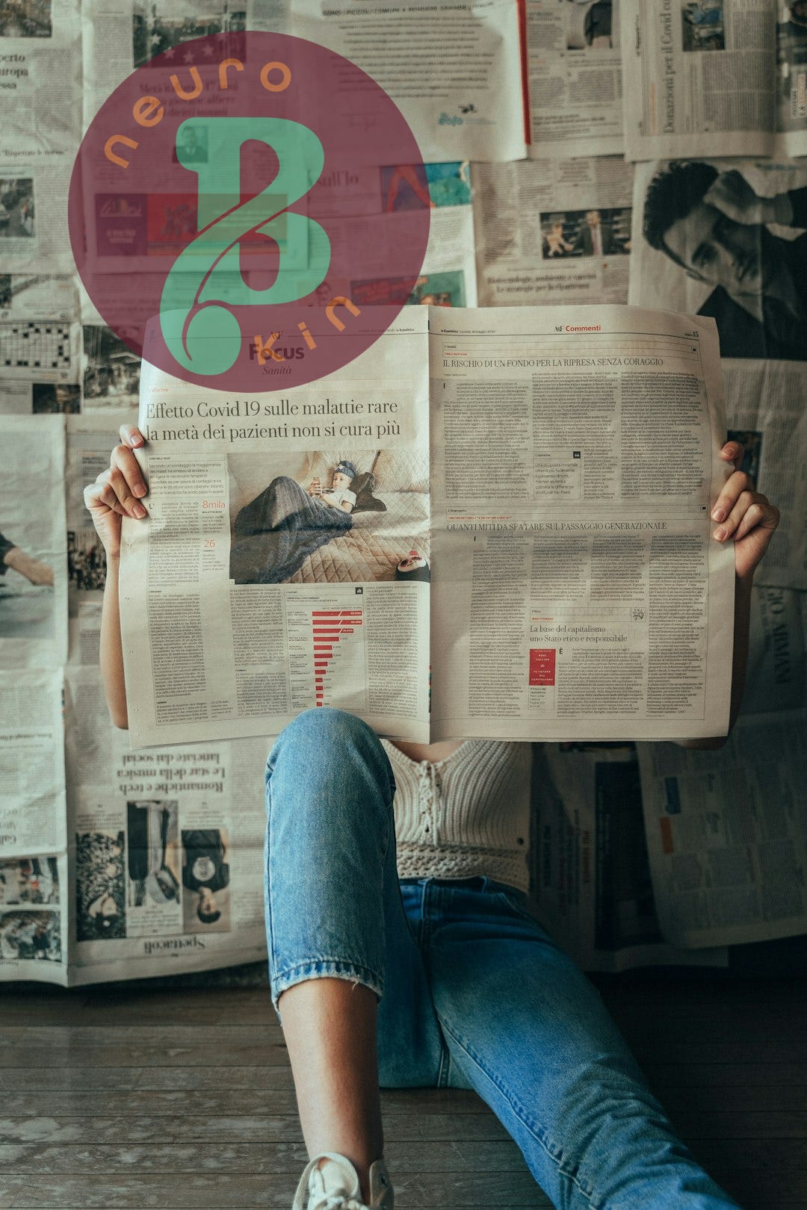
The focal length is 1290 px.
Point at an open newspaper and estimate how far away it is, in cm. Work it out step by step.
Position in the image: (494, 535)
Opposite edges: (121, 588), (716, 491)
Span in the image = sqrt((716 - 121)^2 + (588 - 491)^2) = 603 px
Real span ≈ 70.4 cm
Distance = focal length * real span / span in the image = 1290 * 70.4 / 603 = 150.6 cm
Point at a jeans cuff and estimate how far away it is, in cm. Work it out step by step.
Position in the image: (324, 973)
Opposite edges: (269, 981), (382, 979)
Span in the image = sqrt((382 - 269)^2 + (981 - 979)^2) = 113 px
Real span ≈ 11.2 cm
Distance = focal length * real span / span in the image = 1290 * 11.2 / 113 = 127.9 cm
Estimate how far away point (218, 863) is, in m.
1.885
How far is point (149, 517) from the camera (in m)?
1.501
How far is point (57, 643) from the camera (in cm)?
185.1
